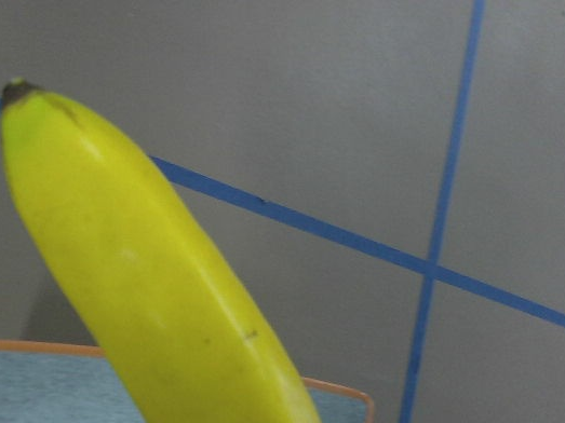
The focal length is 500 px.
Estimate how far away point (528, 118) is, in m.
0.382
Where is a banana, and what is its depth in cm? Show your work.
Location: (212, 382)
Edge pixels: (99, 344), (231, 269)
Size in the image = sqrt((231 - 99)**2 + (344 - 269)**2) = 152 px
Physical size ~ 3.7 cm
Distance from the camera = focal length * physical size / size in the image = 500 * 3.7 / 152 = 12.2 cm
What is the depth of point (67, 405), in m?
0.203
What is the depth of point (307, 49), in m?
0.313
